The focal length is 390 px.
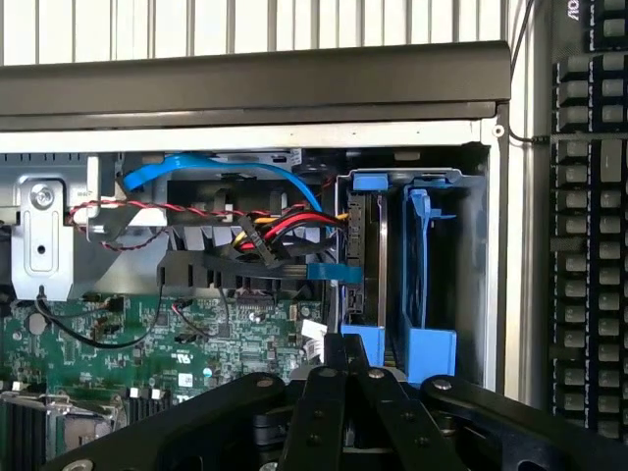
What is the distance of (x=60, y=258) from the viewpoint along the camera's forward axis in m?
0.269

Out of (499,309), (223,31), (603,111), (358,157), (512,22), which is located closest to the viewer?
(499,309)

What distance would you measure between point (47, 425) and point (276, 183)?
0.332 m

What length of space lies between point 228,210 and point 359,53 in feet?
0.366

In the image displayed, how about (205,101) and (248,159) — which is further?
(248,159)

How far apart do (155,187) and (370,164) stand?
149 millimetres

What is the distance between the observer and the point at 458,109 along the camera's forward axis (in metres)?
0.166

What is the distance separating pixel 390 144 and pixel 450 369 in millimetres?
108

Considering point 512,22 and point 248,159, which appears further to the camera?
point 512,22

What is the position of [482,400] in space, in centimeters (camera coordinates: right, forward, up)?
(4.1, 9.2, -3.9)

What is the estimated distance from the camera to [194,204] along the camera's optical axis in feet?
0.838

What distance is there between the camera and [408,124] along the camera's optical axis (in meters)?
0.169

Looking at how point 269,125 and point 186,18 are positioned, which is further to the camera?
point 186,18

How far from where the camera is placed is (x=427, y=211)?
195mm

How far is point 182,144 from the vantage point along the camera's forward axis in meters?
0.184

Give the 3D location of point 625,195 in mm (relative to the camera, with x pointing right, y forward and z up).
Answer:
(233, 285, 33)

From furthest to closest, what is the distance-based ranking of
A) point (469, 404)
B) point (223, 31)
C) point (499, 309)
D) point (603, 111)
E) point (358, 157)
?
point (223, 31)
point (603, 111)
point (358, 157)
point (499, 309)
point (469, 404)

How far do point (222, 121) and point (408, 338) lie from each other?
13.6 centimetres

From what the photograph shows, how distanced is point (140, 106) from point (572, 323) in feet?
1.069

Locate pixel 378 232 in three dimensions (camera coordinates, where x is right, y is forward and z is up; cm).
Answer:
(3.2, 19.4, 0.4)

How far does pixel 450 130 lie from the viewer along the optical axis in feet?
0.547

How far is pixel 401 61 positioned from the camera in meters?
0.169

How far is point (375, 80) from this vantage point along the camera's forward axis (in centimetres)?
16.9
